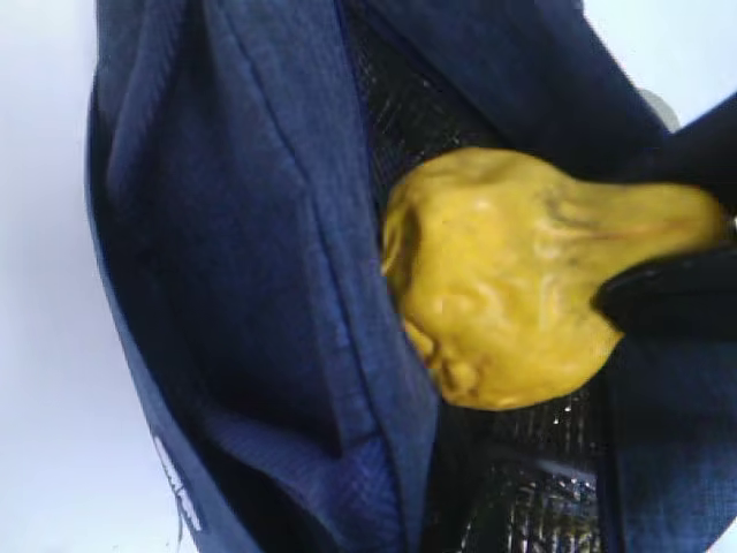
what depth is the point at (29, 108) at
25.8 cm
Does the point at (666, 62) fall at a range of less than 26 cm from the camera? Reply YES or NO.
NO
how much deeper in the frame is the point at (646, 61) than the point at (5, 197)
11.1 cm
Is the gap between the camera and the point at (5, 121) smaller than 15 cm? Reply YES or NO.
NO
